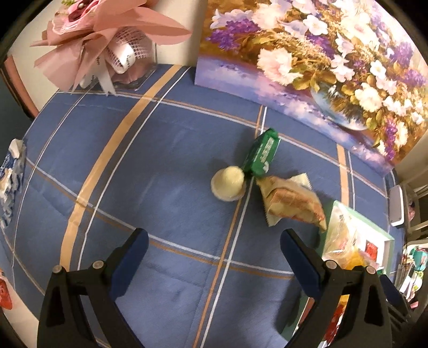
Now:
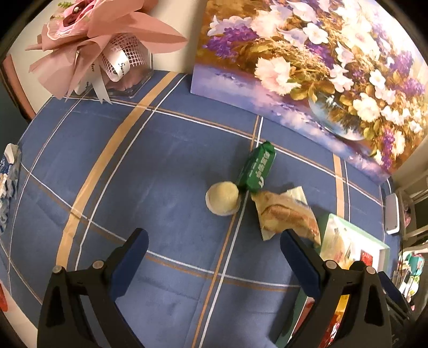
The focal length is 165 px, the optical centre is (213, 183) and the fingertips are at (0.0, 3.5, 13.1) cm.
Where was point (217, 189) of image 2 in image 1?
[223, 175]
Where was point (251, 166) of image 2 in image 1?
[256, 151]
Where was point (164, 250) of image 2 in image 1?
[170, 235]
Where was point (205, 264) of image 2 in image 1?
[211, 249]
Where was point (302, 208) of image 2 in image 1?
[308, 192]
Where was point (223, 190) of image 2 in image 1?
[228, 176]
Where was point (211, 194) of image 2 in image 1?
[217, 180]
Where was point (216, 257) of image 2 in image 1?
[221, 242]
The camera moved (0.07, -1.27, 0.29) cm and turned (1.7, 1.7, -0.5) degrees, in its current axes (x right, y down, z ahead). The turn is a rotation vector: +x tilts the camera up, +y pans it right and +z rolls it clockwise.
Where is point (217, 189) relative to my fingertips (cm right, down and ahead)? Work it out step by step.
Same point in image 1: (223, 175)
Lens distortion: small
Without the rotation = (223, 175) rotated by (-1.7, -1.7, 0.5) degrees = (218, 180)
Shift in y = 180 − 189 = -9 px, too small to triangulate
Depth by eye ≈ 19.8 cm
Right of the camera = (x − centre x) × depth ÷ focal length = (217 − 213) × 19.8 ÷ 165 = 0.5 cm
Down from the camera = (y − centre y) × depth ÷ focal length = (189 − 183) × 19.8 ÷ 165 = 0.7 cm
Offset = (right, down, depth) − fingertips = (0.5, 0.7, 19.8) − (0.0, 3.5, 13.1) = (0.5, -2.8, 6.7) cm
Between the fingers? no
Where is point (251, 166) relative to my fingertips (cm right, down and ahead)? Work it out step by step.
Same point in image 1: (256, 151)
Lens distortion: small
Without the rotation = (256, 151) rotated by (-1.7, -1.7, 0.5) degrees = (251, 157)
Shift in y = 157 − 166 = -9 px, too small to triangulate
Depth by eye ≈ 20.9 cm
Right of the camera = (x − centre x) × depth ÷ focal length = (251 − 213) × 20.9 ÷ 165 = 4.8 cm
Down from the camera = (y − centre y) × depth ÷ focal length = (166 − 183) × 20.9 ÷ 165 = -2.2 cm
Offset = (right, down, depth) − fingertips = (4.8, -2.2, 20.9) − (0.0, 3.5, 13.1) = (4.8, -5.7, 7.8) cm
Between the fingers? no
